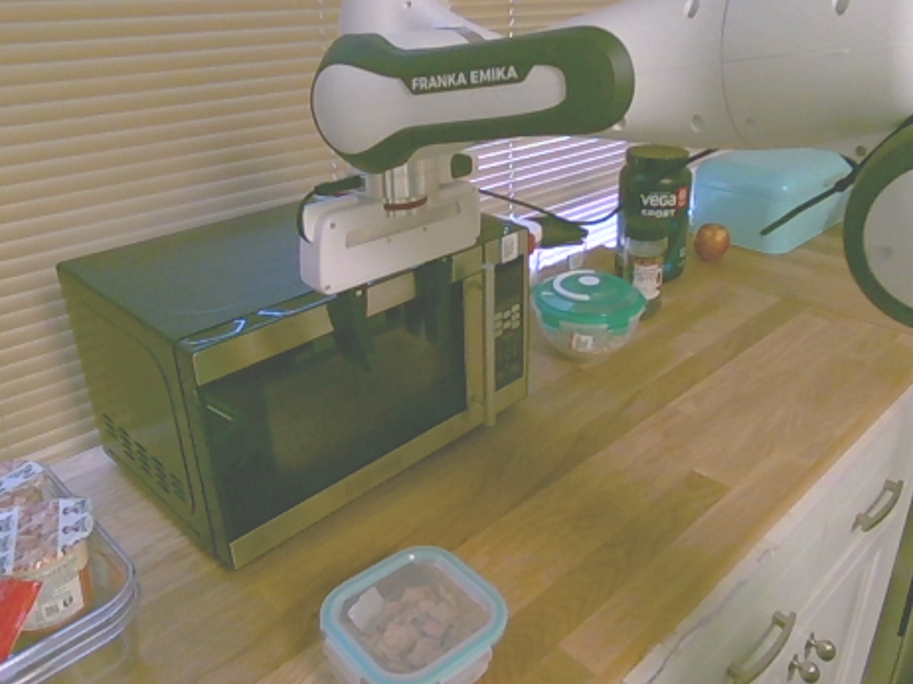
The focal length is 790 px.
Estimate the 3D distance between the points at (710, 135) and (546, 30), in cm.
11.8
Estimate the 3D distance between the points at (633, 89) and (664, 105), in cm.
2.1
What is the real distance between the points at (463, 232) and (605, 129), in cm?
33.7
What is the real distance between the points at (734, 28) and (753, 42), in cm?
1.5
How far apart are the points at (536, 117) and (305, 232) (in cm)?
27.8
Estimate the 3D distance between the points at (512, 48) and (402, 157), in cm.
12.9
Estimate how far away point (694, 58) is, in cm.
44.5
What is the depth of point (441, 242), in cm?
78.3
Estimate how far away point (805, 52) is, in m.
0.407
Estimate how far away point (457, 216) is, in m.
0.789
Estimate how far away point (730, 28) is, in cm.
43.1
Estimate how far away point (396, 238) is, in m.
0.739
